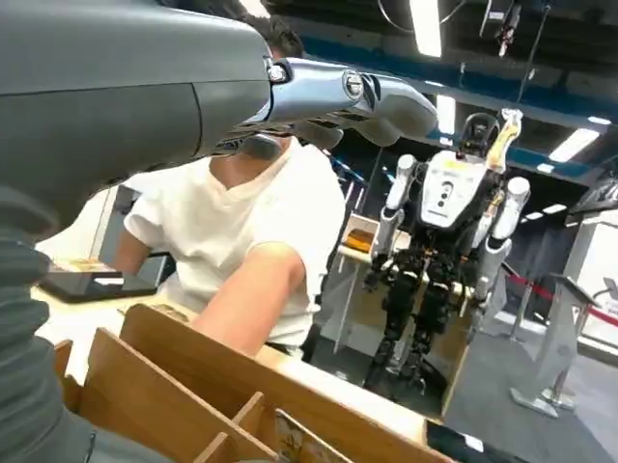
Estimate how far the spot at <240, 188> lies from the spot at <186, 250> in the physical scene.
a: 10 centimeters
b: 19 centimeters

b

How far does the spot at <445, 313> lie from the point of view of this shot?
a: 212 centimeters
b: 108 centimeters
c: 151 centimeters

a

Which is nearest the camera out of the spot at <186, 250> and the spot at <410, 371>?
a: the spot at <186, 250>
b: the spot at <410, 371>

a

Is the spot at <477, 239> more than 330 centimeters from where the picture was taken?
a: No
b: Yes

a

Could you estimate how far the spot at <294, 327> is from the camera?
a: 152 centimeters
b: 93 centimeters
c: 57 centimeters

b

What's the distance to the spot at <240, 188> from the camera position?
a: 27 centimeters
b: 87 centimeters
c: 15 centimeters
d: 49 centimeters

b

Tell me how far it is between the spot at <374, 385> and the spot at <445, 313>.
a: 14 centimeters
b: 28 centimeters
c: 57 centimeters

c

